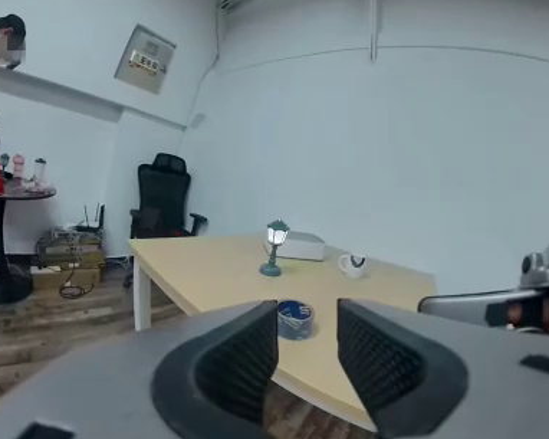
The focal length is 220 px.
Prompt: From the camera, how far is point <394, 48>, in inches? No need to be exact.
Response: 40 inches

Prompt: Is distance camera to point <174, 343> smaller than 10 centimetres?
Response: Yes

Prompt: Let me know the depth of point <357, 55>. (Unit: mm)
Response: 1178 millimetres

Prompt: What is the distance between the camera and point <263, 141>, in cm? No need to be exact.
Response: 165 centimetres

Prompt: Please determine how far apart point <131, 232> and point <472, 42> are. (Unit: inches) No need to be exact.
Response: 112 inches

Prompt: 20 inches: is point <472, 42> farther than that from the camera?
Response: Yes

